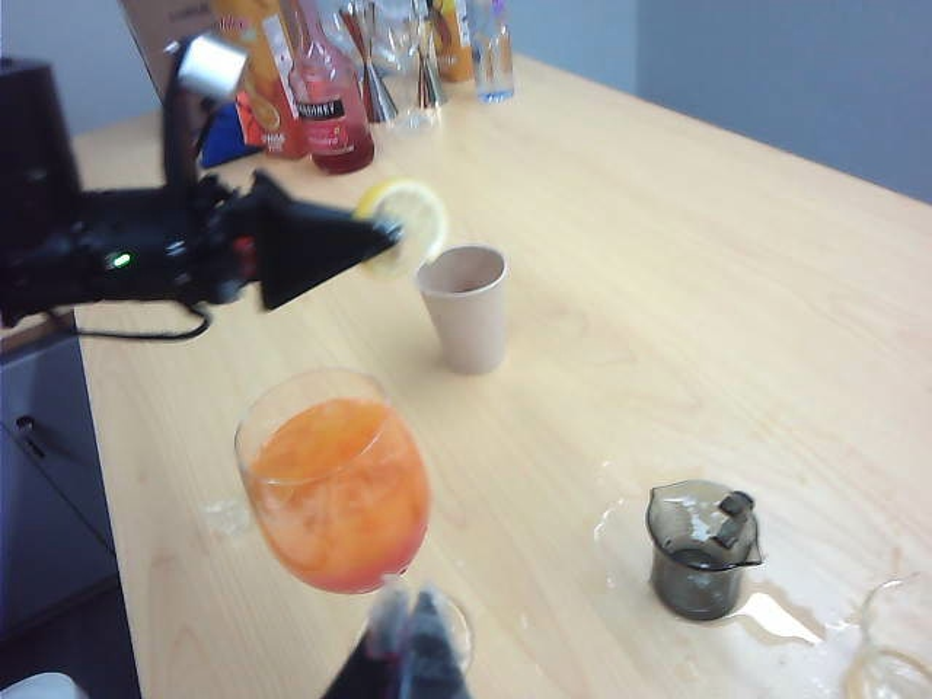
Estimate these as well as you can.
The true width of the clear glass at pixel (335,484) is seven centimetres.
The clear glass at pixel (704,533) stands six centimetres high.
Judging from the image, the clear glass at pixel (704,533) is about eight centimetres long.
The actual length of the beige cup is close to eleven centimetres.
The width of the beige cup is six centimetres.
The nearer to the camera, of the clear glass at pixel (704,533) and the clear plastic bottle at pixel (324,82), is the clear glass.
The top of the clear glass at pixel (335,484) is twenty centimetres above the tabletop.
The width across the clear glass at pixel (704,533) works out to five centimetres.
